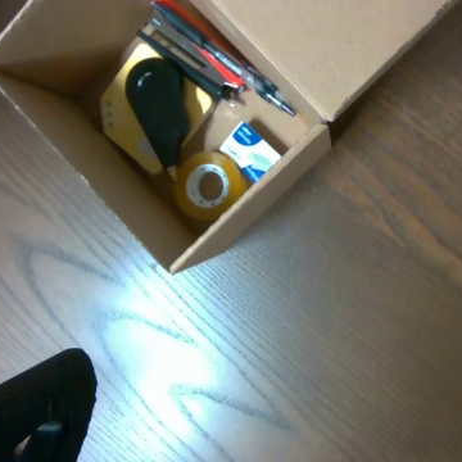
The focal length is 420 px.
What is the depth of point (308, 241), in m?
0.347
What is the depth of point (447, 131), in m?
0.326
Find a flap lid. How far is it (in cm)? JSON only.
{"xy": [331, 42], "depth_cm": 23.3}
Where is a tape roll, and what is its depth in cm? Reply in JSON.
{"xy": [205, 166], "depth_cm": 33.1}
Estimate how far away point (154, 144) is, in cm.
33.0
